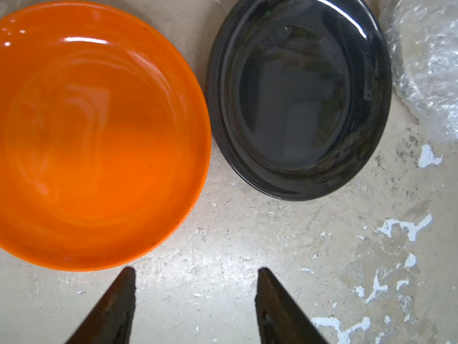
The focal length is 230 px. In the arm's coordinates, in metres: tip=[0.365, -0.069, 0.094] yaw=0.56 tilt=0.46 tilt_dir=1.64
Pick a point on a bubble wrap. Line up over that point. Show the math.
Bubble wrap: at (455, 19)
Going straight down, the gripper lands at: (175, 224)
Offset right in the image ≈ 0.197 m
Offset up in the image ≈ 0.132 m
Image right, in the arm's axes = (cos(yaw), sin(yaw)) = (cos(0.56), sin(0.56)) = (0.847, 0.531)
Image up, in the arm's axes = (-sin(yaw), cos(yaw)) = (-0.531, 0.847)
Move = offset right × image right + offset up × image up = 0.197 × (0.847, 0.531) + 0.132 × (-0.531, 0.847) = (0.097, 0.216) m
New position = tip + move = (0.365, -0.069) + (0.097, 0.216) = (0.462, 0.147) m
Length of the move = √(0.097² + 0.216²) = 0.237 m
Lined up before the move (within 0.02 m)? 0.237 ≥ 0.02, so no
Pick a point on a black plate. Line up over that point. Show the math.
Black plate: at (300, 71)
Going straight down, the gripper lands at: (175, 224)
Offset right in the image ≈ 0.097 m
Offset up in the image ≈ 0.101 m
Image right, in the arm's axes = (cos(yaw), sin(yaw)) = (cos(0.56), sin(0.56)) = (0.847, 0.531)
Image up, in the arm's axes = (-sin(yaw), cos(yaw)) = (-0.531, 0.847)
Move = offset right × image right + offset up × image up = 0.097 × (0.847, 0.531) + 0.101 × (-0.531, 0.847) = (0.029, 0.137) m
New position = tip + move = (0.365, -0.069) + (0.029, 0.137) = (0.394, 0.068) m
Length of the move = √(0.029² + 0.137²) = 0.140 m
Lined up before the move (within 0.02 m)? 0.140 ≥ 0.02, so no
